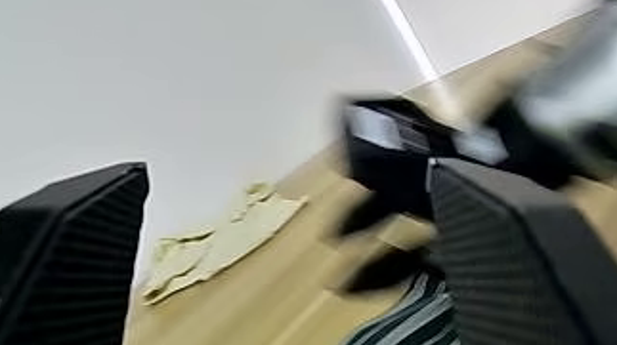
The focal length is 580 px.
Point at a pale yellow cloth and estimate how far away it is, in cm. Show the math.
Position in the image: (188, 260)
Edges: (145, 283), (285, 198)
Span in pixels = √((285 − 145)² + (283 − 198)²) = 164 px
Physical span ≈ 20.3 cm
Distance from the camera = focal length × physical span / span in pixels = 580 × 20.3 / 164 = 71.8 cm
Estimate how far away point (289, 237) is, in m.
0.644
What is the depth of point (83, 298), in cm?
7.5
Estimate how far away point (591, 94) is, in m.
0.248
